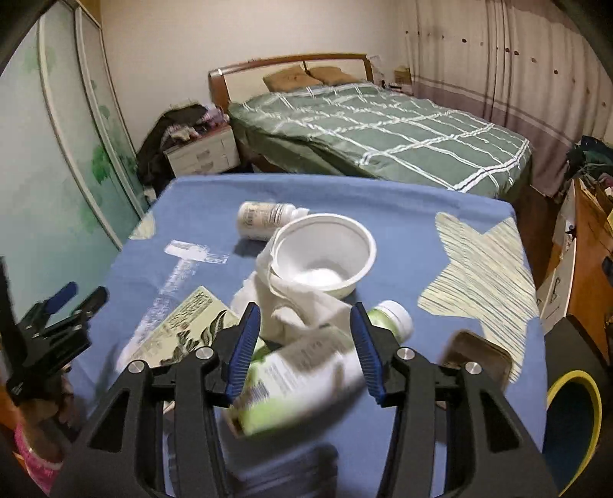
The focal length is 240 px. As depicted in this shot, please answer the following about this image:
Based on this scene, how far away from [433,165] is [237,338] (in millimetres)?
876

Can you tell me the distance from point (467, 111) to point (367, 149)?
2333 mm

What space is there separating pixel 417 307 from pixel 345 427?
130mm

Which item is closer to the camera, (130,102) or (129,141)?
(130,102)

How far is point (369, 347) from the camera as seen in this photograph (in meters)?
0.08

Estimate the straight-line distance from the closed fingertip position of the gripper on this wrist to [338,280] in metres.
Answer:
0.10

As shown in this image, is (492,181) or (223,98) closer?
(492,181)

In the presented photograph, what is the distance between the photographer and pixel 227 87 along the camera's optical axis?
1688 millimetres

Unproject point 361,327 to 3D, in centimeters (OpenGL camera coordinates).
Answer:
(2.5, -3.3, -9.6)

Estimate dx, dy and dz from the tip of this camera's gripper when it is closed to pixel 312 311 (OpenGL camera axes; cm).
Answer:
(0.4, -0.5, -2.8)

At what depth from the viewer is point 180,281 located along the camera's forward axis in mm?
260

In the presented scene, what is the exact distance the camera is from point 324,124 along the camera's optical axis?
3.745ft

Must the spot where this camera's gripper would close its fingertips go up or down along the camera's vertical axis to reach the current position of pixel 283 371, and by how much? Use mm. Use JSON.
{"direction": "down", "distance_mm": 37}

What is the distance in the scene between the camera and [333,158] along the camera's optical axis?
880mm

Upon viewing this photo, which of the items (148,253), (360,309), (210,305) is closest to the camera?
(360,309)

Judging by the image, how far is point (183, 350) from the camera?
166 mm

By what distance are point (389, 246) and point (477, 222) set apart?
14.5 cm

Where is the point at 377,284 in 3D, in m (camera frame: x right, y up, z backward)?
(0.074, -0.034, -0.230)

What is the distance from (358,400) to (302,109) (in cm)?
172.8

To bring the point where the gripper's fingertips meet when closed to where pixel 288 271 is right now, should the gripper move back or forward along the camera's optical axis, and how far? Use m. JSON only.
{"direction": "forward", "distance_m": 0.090}

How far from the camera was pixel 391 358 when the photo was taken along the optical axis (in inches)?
2.92

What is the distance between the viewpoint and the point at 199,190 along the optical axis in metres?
0.38

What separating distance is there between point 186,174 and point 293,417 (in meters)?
1.97

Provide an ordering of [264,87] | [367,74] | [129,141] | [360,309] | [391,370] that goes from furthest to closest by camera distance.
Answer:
[367,74] → [264,87] → [129,141] → [360,309] → [391,370]

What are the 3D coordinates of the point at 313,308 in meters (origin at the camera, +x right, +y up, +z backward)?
(0.007, -0.040, -0.157)

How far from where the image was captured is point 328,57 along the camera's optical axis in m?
1.94
